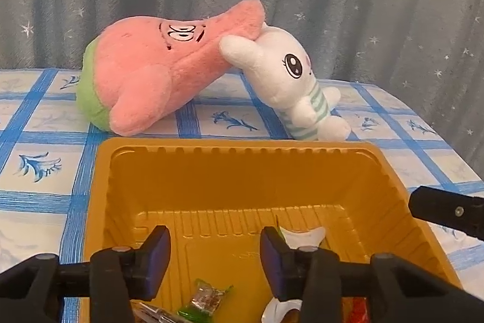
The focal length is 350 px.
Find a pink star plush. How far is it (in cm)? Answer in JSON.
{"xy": [161, 73], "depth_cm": 35.9}
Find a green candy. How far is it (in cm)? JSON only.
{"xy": [205, 302], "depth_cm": 23.5}
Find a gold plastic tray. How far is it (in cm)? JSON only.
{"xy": [226, 176], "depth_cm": 31.0}
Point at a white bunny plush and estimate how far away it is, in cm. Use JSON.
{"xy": [296, 82], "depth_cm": 37.7}
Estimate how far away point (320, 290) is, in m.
0.076
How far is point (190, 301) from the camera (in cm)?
24.8
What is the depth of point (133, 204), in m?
0.300
